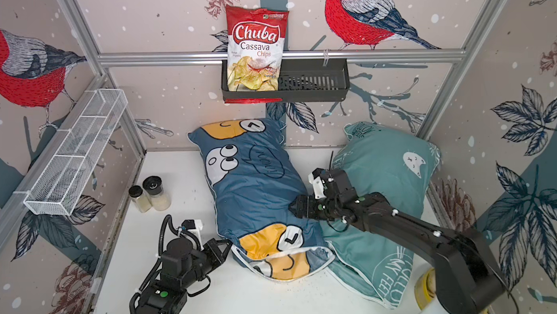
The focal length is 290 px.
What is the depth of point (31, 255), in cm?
68.7
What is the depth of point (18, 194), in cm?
64.0
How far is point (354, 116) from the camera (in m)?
1.18
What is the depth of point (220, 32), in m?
0.92
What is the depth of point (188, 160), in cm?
123.6
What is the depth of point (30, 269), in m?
0.69
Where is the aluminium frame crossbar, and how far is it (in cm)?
(440, 57), 95.3 cm
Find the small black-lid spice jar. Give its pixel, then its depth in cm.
(135, 192), 97.5 cm
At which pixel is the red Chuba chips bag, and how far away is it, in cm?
(257, 37), 84.2 cm
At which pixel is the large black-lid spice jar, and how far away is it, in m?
(152, 184), 0.971 m
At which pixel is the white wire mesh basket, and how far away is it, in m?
(76, 148), 0.806 m
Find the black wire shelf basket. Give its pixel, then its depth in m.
(288, 80), 1.078 m
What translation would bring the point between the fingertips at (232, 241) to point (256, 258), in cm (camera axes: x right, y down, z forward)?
6.9, 5.2, 1.7
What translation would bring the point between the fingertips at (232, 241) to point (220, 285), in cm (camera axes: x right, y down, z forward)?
-4.2, 14.7, 6.0
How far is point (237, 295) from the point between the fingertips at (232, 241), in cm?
17.3
